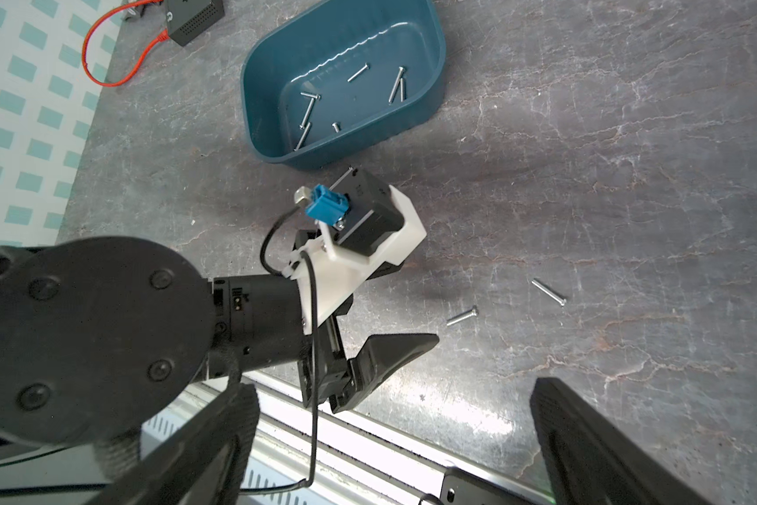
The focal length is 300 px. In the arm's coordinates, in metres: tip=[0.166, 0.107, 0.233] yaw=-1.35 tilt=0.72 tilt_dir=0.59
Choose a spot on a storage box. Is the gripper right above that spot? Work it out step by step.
Storage box: at (372, 141)
Spot straight below the gripper: (461, 334)
Gap right in the picture: about -0.095 m
Gap up in the picture: about 0.204 m
Picture right, in the arm's axes = (cos(yaw), sin(yaw)) = (cos(-1.35), sin(-1.35)) = (0.219, -0.976)
Picture up, in the arm's axes = (-sin(yaw), cos(yaw)) = (0.976, 0.219)
Move = gap right * picture right + gap up * picture up = -0.095 * (0.219, -0.976) + 0.204 * (0.976, 0.219) = (0.178, 0.137) m
Target = tip + move = (0.166, 0.107) + (0.178, 0.137) = (0.344, 0.244) m
Length of the move = sqrt(0.178^2 + 0.137^2) = 0.225 m
Lined up (within 0.02 m)? 0.225 >= 0.02, so no
